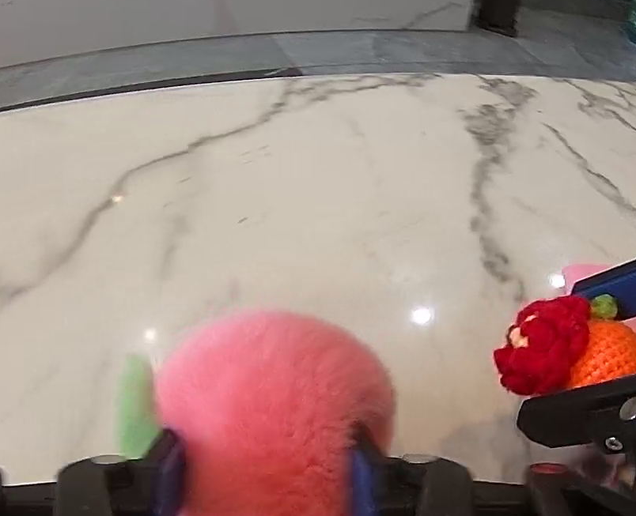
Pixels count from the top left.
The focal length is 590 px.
Camera distance of pixel x=261, y=39?
A) 2.16 m
B) 0.95 m
C) 1.43 m
C
Camera distance of pixel x=601, y=22?
A) 3.04 m
B) 2.09 m
C) 4.40 m
B
Camera distance of pixel x=149, y=140?
A) 0.69 m
B) 0.36 m
B
Camera distance of pixel x=266, y=20?
A) 1.42 m
B) 0.90 m
C) 0.36 m
D) 0.57 m
A
Camera distance of pixel x=162, y=62?
A) 2.27 m
B) 1.29 m
B
Camera distance of pixel x=571, y=179?
A) 0.40 m
B) 0.21 m
A
I need to know: is pixel x=35, y=117 over 0.2 m from the camera?
A) No
B) Yes
B
